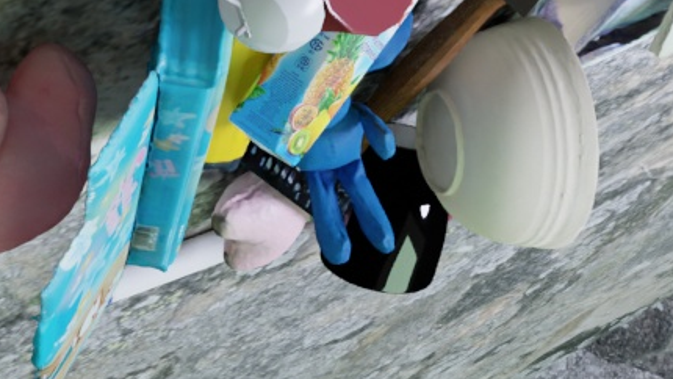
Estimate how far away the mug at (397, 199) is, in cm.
100.0
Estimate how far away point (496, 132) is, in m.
0.877
